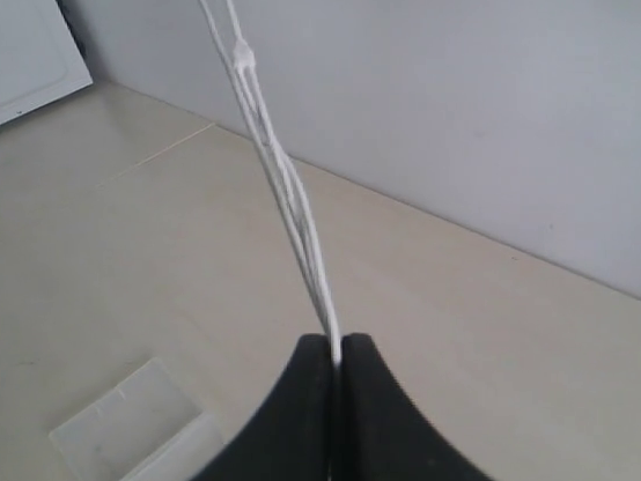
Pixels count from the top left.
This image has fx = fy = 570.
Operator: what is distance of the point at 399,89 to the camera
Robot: 61.3 cm
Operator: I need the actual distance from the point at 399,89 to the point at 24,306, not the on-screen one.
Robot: 50.4 cm
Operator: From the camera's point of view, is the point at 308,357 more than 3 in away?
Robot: yes
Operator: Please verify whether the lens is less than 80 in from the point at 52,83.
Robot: yes
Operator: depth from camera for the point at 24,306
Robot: 69.1 cm
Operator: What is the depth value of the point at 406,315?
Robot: 57.2 cm
